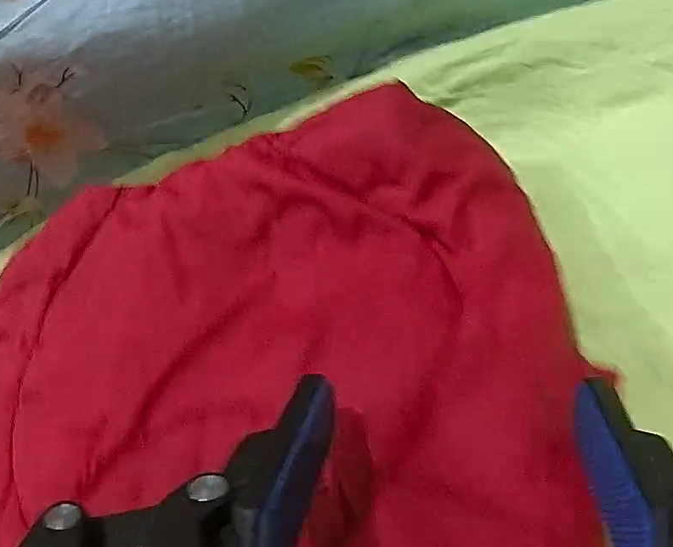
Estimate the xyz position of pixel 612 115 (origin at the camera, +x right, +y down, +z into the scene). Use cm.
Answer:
(13.5, -7.9, 22.7)

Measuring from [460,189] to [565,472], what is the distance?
97 mm

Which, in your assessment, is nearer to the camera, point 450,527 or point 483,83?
point 450,527

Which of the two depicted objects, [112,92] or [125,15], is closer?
[125,15]

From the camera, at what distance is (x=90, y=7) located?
25.3 centimetres

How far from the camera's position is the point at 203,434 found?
15.0 centimetres

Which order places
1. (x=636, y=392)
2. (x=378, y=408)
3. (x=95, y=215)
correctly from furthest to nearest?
1. (x=95, y=215)
2. (x=636, y=392)
3. (x=378, y=408)

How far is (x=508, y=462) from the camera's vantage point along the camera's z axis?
0.379 feet

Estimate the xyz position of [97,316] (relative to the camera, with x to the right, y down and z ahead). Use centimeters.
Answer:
(-9.4, 1.7, 19.0)

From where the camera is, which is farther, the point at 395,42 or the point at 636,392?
the point at 395,42

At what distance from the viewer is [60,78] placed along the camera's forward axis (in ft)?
0.93

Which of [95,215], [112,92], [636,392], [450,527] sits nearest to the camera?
[450,527]

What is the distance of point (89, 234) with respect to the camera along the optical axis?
0.22m

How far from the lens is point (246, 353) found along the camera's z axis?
161 millimetres

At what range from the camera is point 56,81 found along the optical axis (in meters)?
0.28

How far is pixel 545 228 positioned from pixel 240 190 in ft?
0.43

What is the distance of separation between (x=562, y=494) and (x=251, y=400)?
3.53 inches

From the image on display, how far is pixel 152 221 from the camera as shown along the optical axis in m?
0.20

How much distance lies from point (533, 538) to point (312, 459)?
0.05m

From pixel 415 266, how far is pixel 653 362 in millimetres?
96

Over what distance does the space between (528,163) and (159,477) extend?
209 millimetres

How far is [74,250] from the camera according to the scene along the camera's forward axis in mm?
219

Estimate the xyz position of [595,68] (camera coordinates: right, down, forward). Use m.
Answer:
(0.131, -0.108, 0.234)
